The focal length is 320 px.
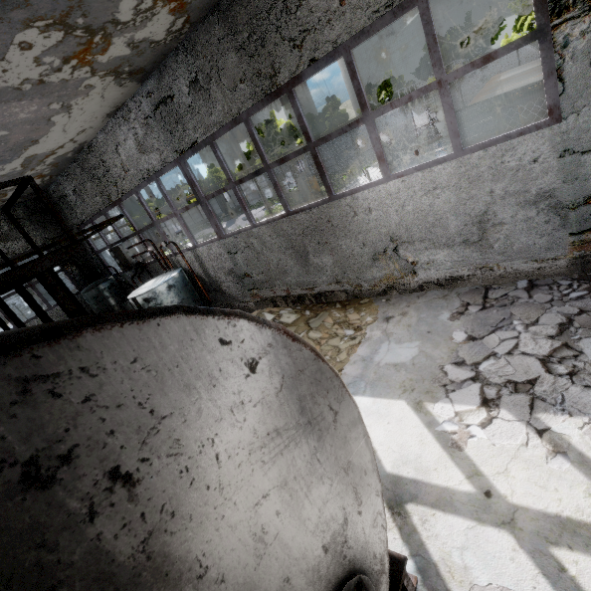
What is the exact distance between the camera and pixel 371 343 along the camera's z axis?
6405mm

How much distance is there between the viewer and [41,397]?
1052mm

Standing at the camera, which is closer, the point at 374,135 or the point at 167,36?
the point at 374,135

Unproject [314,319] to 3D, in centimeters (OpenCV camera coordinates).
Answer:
(48, 58, 770)

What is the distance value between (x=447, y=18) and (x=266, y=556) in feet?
338

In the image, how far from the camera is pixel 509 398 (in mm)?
4129

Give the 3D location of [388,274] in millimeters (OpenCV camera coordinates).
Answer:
(2185, -509, 7413)

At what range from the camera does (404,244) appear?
6.81 m

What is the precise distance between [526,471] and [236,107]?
26.1 feet

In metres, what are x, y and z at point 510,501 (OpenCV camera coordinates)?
(2.16, 2.06, 3.21)

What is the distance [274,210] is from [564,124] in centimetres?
2775

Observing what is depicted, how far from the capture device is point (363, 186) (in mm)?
6585

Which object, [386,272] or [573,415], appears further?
[386,272]

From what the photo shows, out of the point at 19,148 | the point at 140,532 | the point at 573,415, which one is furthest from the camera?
the point at 19,148

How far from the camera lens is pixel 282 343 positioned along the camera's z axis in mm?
1956

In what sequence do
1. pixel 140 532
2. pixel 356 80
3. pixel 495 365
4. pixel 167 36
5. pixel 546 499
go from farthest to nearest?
1. pixel 167 36
2. pixel 356 80
3. pixel 495 365
4. pixel 546 499
5. pixel 140 532

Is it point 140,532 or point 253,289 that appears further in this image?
point 253,289

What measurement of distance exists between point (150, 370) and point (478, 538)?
3.56 meters

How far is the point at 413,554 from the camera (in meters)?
3.21

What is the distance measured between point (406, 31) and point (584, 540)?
102392 millimetres

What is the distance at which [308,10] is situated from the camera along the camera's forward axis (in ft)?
17.4

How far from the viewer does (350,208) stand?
22.8ft

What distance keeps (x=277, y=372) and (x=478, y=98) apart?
868 centimetres
